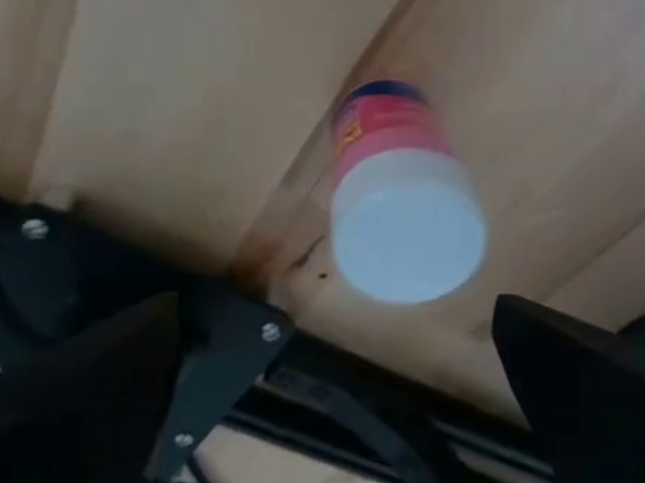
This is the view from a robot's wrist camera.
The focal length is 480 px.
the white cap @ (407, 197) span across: 3.7 cm.
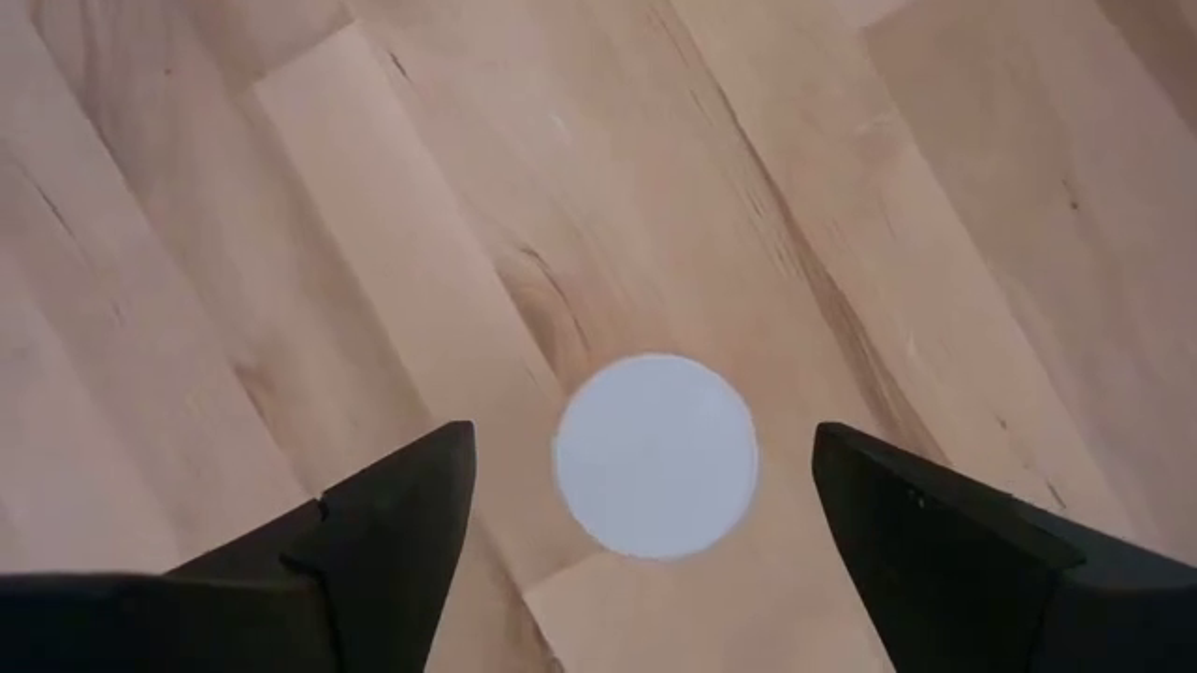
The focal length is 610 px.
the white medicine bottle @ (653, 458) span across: 4.5 cm.
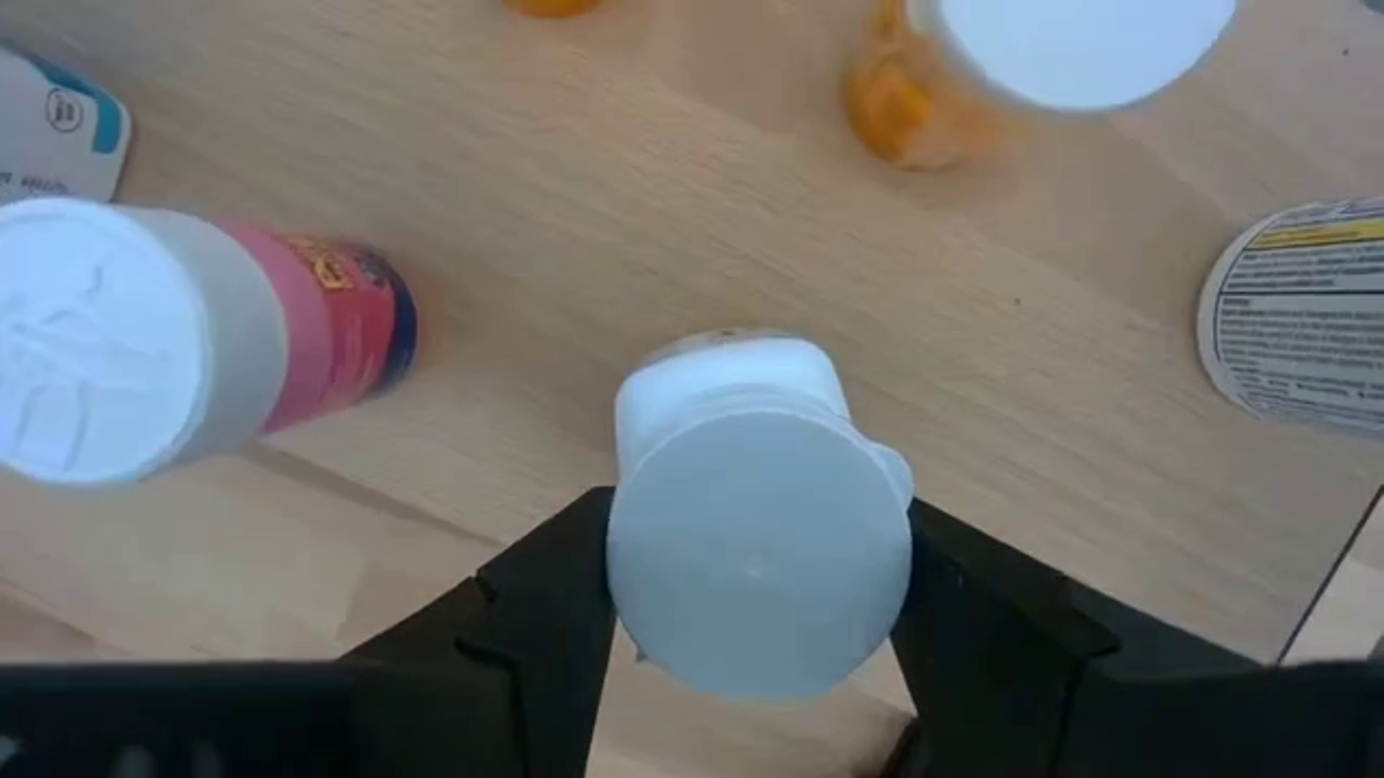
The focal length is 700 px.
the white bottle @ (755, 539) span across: 3.7 cm.
